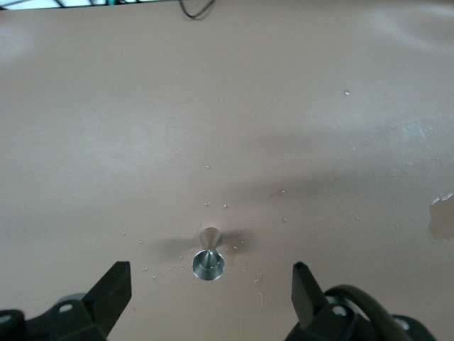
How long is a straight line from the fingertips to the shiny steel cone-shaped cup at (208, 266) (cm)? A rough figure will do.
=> 26 centimetres
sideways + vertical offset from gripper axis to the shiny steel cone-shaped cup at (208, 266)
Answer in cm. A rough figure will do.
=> left by 2 centimetres and down by 10 centimetres
